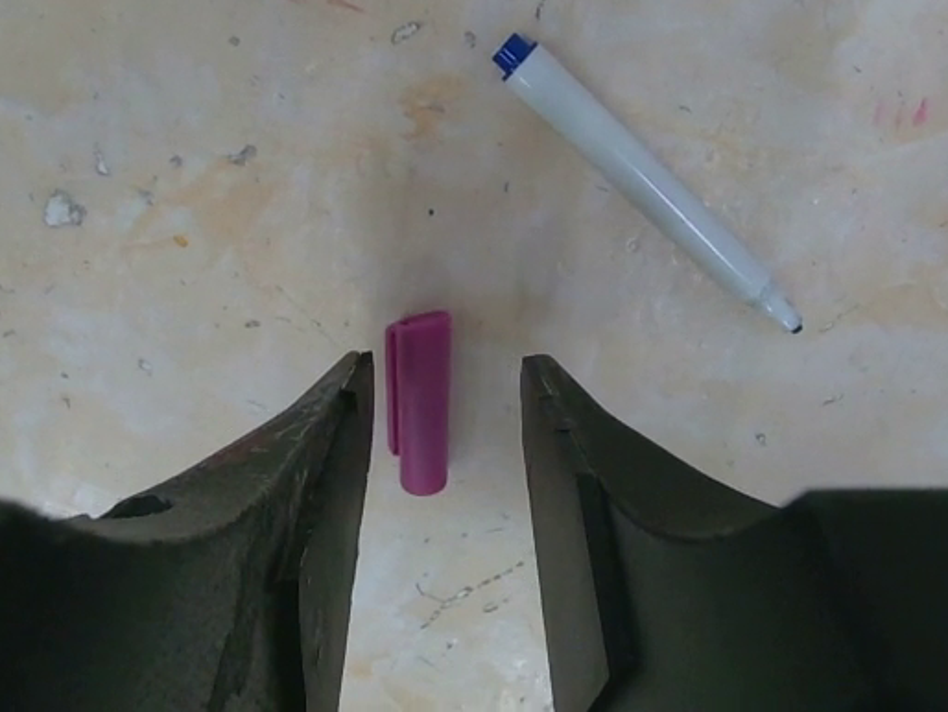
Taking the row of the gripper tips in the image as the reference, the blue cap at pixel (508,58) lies above it.
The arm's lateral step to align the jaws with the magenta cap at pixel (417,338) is 0.7 cm to the left.
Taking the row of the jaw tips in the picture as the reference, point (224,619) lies below it.
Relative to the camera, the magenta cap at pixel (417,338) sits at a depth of 15.3 cm.
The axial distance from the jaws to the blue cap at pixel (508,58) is 3.9 cm.
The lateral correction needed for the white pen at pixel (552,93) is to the right.
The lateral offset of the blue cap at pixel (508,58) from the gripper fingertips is 1.1 cm to the right.
